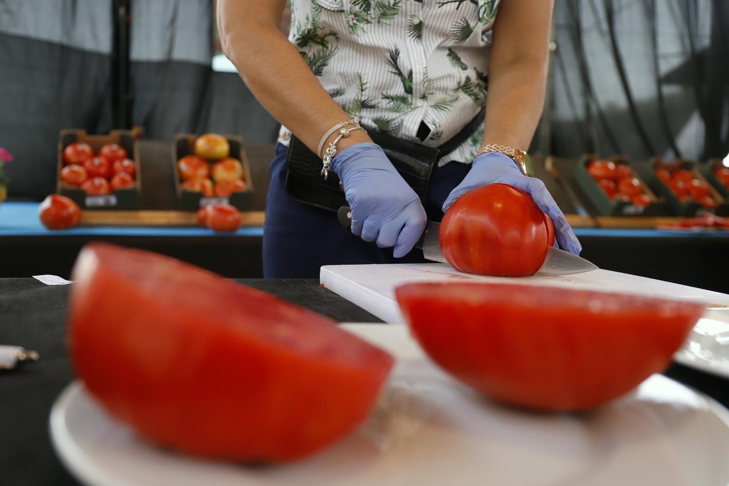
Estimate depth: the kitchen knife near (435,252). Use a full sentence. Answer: The distance from the camera to the kitchen knife near (435,252) is 119.7 centimeters.
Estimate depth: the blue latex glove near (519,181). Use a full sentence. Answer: The distance from the camera to the blue latex glove near (519,181) is 115.9 centimeters.
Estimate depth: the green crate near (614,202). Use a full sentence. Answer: The distance from the camera to the green crate near (614,202) is 231.7 centimeters.
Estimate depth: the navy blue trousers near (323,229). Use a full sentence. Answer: The distance from the camera to the navy blue trousers near (323,229) is 125.9 centimeters.
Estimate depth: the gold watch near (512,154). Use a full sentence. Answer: The distance from the camera to the gold watch near (512,154) is 122.6 centimeters.
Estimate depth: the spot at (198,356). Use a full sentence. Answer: The distance from the camera to the spot at (198,356) is 61.0 centimeters.
